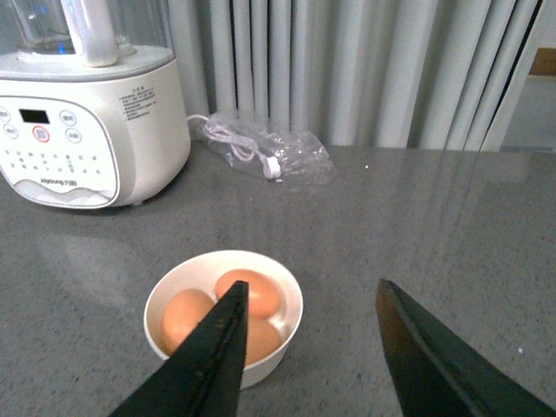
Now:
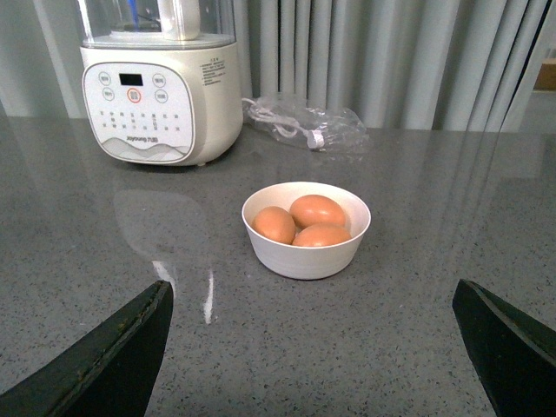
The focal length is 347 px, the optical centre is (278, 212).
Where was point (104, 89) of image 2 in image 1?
[5, 125]
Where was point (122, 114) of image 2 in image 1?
[30, 154]
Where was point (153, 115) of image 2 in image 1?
[67, 156]
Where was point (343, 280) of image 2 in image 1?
[268, 389]
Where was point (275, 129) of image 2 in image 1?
[231, 150]
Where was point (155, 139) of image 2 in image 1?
[74, 182]
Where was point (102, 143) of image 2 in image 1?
[13, 185]
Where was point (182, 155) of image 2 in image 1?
[108, 200]
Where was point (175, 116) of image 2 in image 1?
[93, 158]
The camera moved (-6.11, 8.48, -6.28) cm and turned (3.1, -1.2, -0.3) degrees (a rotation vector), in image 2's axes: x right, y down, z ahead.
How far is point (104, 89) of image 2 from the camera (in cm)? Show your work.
In image 1: (5, 125)
Lens distortion: small
With the camera's turn undone = (5, 125) rotated by (-3.1, 1.2, 0.3) degrees = (20, 145)
Parallax in x = 20 − 104 = -84 px
Pixels from centre = 20 − 278 = -258 px
Depth = (focal length × move right − pixels from centre × move ahead) / parallax = (347 × (-6.11) − (-258) × (-6.28)) / (-84) = (-2120.17 − 1620.24) / (-84) = -3740.41 / (-84) = 44.5 cm
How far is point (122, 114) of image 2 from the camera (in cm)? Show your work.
In image 1: (30, 154)
Lens distortion: small
With the camera's turn undone = (30, 154) rotated by (-3.1, 1.2, 0.3) degrees = (43, 173)
Parallax in x = 43 − 122 = -79 px
Pixels from centre = 43 − 278 = -235 px
Depth = (focal length × move right − pixels from centre × move ahead) / parallax = (347 × (-6.11) − (-235) × (-6.28)) / (-79) = (-2120.17 − 1475.8) / (-79) = -3595.97 / (-79) = 45.5 cm
